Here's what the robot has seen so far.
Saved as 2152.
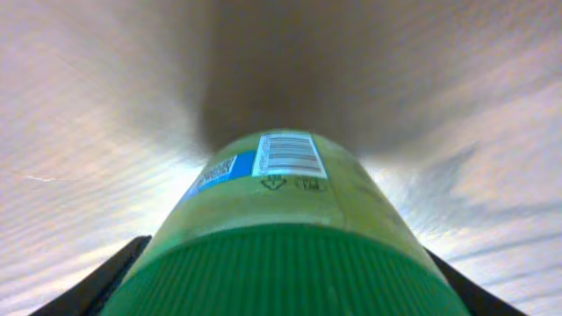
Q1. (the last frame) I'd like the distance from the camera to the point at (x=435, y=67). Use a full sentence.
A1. Looking through the camera, the point at (x=435, y=67) is about 0.120 m away.

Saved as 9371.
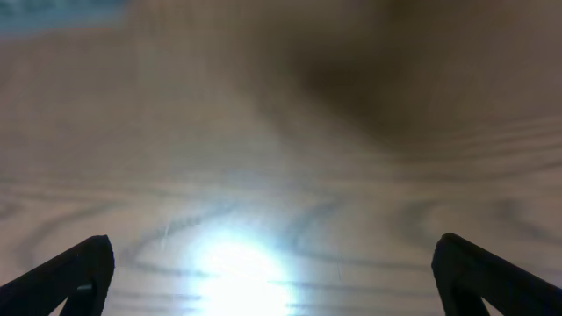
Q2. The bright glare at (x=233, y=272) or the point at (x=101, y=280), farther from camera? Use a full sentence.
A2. In this photo, of the bright glare at (x=233, y=272) and the point at (x=101, y=280), the more distant one is the bright glare at (x=233, y=272).

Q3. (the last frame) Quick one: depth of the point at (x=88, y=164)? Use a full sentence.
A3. The point at (x=88, y=164) appears at a camera distance of 0.245 m.

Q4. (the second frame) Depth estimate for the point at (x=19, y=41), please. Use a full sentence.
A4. Relative to the camera, the point at (x=19, y=41) sits at a depth of 0.248 m.

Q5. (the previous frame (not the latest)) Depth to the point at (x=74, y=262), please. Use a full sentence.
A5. Judging by eye, the point at (x=74, y=262) is 0.156 m from the camera.

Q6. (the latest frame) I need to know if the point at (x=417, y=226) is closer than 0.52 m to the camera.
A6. yes

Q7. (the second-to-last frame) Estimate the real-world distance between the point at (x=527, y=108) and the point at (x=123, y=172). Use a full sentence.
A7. The direct distance between the point at (x=527, y=108) and the point at (x=123, y=172) works out to 0.188 m.

